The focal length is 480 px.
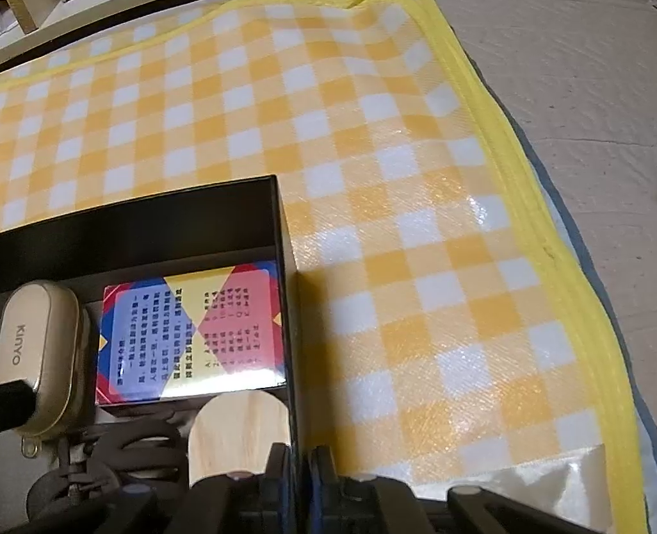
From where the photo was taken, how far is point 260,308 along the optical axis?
0.200 metres

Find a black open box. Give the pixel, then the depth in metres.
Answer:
(140, 213), 0.184 metres

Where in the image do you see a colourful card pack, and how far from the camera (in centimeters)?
(194, 332), 19.6 centimeters

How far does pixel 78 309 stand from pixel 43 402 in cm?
4.8

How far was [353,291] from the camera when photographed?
0.713 feet

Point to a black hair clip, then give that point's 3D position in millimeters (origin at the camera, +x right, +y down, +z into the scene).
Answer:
[127, 450], at (-77, 68, 161)

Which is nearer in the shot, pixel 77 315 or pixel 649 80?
pixel 77 315

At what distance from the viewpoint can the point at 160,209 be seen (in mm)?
184

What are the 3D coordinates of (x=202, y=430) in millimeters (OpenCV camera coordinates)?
(-48, 62, 171)

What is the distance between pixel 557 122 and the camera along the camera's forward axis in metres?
0.295

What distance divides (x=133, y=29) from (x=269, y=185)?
278 mm

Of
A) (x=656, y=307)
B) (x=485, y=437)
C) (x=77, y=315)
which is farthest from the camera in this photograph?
(x=656, y=307)

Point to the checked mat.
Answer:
(358,162)

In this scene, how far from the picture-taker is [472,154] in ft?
0.803

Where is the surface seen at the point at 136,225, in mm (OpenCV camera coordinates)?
(-80, -19, 190)

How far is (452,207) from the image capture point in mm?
232

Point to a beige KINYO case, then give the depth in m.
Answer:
(41, 354), 0.176 m

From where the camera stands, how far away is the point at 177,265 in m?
0.213

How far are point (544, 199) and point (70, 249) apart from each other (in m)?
0.236

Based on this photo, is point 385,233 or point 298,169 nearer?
point 385,233

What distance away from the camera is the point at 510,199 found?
0.232m

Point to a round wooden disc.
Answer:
[239, 431]

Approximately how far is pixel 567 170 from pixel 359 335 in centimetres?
18.0
